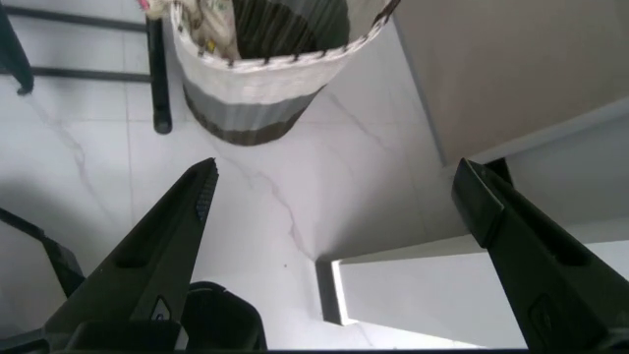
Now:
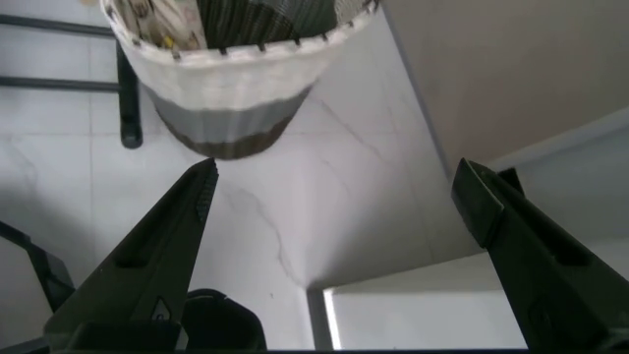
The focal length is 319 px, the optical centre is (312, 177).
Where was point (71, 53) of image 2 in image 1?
[108, 47]
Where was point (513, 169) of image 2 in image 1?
[503, 159]
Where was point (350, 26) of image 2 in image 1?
[365, 38]
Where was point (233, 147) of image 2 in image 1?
[255, 135]
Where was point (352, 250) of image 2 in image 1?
[355, 228]
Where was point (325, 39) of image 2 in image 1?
[345, 50]
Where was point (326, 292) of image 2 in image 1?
[334, 263]
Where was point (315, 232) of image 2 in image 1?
[324, 212]
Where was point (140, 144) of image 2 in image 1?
[170, 130]
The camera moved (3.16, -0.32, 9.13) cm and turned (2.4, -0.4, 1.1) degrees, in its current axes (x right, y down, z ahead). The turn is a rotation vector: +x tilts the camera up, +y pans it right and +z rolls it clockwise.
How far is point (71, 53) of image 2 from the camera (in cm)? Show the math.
Match in image 1: (108, 47)
Lens distortion: small
With the camera's turn undone = (108, 47) rotated by (-2.4, 0.4, -1.1) degrees = (112, 67)
Shift in x = 112 − 71 = 41 px
Pixels from centre = 112 − 312 = -200 px
Depth = (focal length × move right − pixels from centre × move ahead) / shift = (319 × 3.16 − (-200) × 9.13) / 41 = (1008.04 − (-1826)) / 41 = 2834.04 / 41 = 69.1 cm
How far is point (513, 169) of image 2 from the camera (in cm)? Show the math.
Match in image 1: (503, 159)
Lens distortion: small
With the camera's turn undone = (503, 159) rotated by (-2.4, 0.4, -1.1) degrees = (505, 169)
Shift in x = 505 − 513 = -8 px, too small to triangulate
Estimated depth ≈ 101.2 cm
